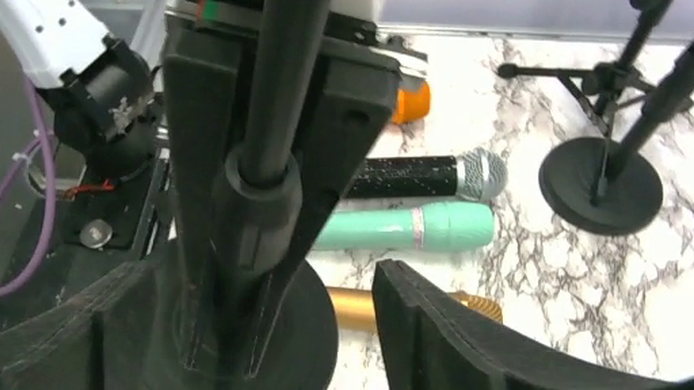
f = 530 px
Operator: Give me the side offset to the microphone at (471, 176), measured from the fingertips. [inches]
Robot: Something like 6.9 in to the right.
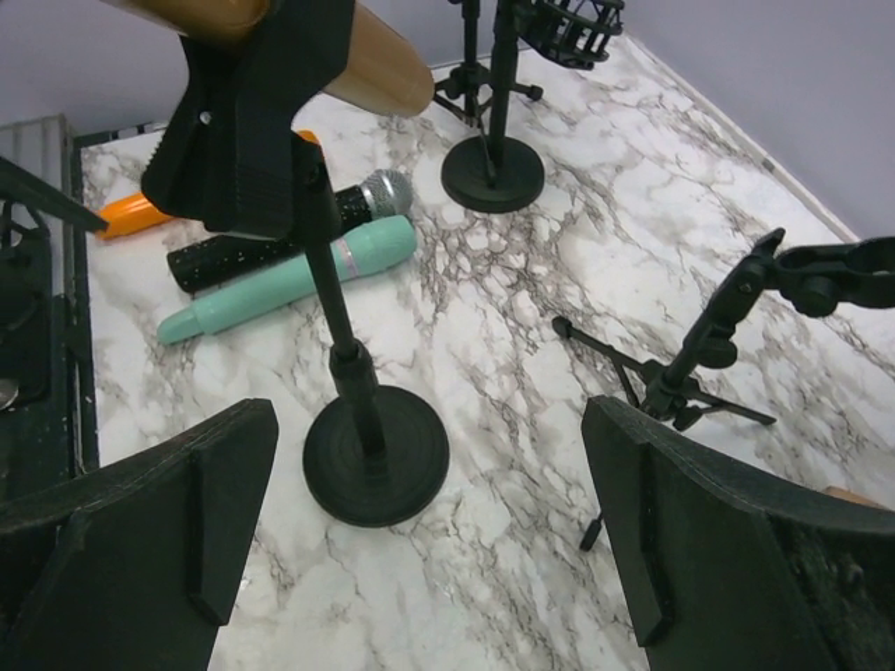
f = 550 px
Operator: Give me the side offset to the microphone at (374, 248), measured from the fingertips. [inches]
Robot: Something like 2.4 in to the left.
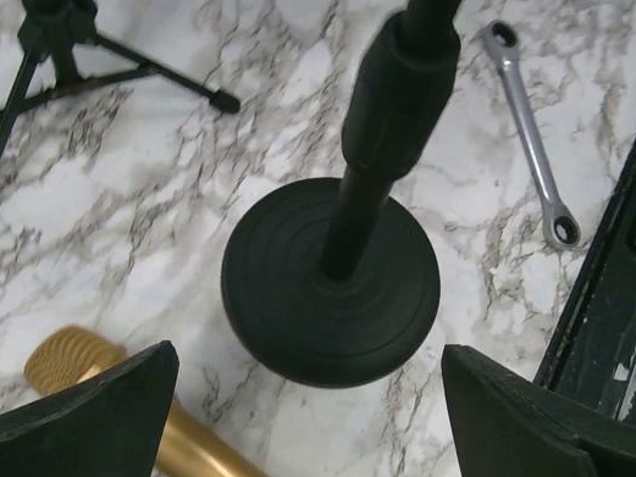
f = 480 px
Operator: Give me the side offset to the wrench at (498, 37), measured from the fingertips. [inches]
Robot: Something like 6.6 in to the right.
